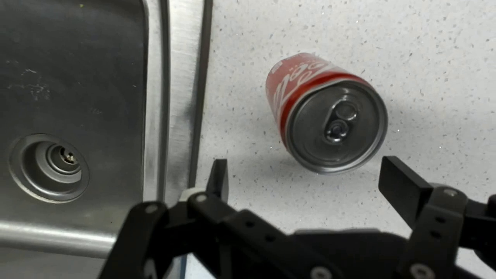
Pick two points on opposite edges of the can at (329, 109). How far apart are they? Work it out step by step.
Real size ≈ 5.2 cm
Opposite edges: (278, 127), (377, 93)
Apparent size = √((377 - 278)² + (127 - 93)²) = 105 px
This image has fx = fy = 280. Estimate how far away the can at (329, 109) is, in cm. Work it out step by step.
Depth = focal length · real size / apparent size = 280 · 5.2 / 105 = 13.9 cm
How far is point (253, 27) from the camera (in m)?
0.23
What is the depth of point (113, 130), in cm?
39.3
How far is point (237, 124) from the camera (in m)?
0.26
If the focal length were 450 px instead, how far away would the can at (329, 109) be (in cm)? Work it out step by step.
Depth = focal length · real size / apparent size = 450 · 5.2 / 105 = 22.3 cm
